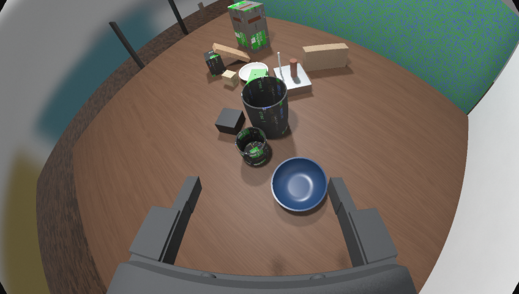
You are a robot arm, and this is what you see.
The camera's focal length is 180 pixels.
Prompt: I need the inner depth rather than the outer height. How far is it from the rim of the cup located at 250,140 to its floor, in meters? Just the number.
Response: 0.053

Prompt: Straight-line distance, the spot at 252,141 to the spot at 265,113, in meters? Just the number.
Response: 0.101

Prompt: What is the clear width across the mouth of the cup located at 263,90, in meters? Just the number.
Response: 0.085

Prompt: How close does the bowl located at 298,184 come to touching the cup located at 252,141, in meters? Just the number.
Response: 0.038

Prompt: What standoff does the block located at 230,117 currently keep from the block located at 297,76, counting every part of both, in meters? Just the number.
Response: 0.114

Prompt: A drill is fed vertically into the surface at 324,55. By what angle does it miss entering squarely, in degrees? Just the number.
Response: 90

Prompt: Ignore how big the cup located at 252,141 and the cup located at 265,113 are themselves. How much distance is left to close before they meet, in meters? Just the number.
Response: 0.007

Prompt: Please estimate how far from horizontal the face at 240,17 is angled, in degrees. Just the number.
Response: 90

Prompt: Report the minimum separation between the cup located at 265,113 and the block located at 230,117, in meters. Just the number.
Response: 0.023

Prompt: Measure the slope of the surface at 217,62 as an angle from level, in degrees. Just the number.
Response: 90

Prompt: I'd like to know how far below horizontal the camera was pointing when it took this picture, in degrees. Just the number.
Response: 61

